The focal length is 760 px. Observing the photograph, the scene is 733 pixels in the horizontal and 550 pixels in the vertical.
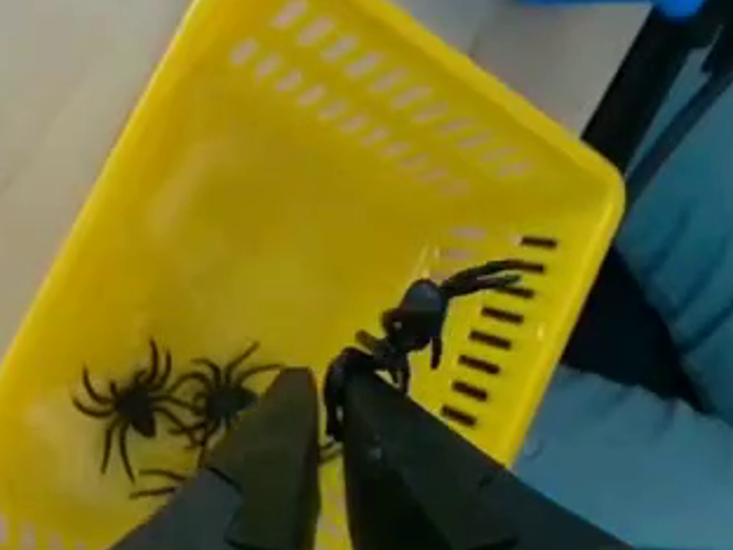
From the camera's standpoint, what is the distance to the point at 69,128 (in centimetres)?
18.6

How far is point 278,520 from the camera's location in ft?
0.207

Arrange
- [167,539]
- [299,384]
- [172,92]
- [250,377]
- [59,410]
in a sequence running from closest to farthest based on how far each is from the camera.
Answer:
1. [167,539]
2. [299,384]
3. [172,92]
4. [59,410]
5. [250,377]

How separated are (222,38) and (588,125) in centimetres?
13.7

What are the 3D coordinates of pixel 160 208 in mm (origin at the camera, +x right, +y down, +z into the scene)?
(-54, -18, 195)

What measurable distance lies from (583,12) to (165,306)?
167mm

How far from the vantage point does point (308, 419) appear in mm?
85

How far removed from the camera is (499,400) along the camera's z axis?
0.192 meters

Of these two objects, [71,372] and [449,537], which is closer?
[449,537]

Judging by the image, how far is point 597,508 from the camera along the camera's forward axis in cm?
54.1

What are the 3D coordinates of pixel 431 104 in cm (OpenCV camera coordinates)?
(1.5, -4.0, 18.5)

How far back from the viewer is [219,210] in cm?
20.3

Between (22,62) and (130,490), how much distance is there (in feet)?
0.373

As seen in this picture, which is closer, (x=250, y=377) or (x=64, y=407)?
(x=64, y=407)

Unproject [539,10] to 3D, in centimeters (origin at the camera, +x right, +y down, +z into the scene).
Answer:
(5.4, -8.4, 25.0)

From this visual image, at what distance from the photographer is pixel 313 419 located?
0.085 metres

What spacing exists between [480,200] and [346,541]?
0.101 metres

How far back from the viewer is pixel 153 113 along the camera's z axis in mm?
144

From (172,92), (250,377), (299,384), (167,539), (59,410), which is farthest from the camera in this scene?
(250,377)

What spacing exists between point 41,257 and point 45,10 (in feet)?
0.203

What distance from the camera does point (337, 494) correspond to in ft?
0.322

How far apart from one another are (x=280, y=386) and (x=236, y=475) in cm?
2.6

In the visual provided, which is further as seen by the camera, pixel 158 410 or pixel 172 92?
pixel 158 410
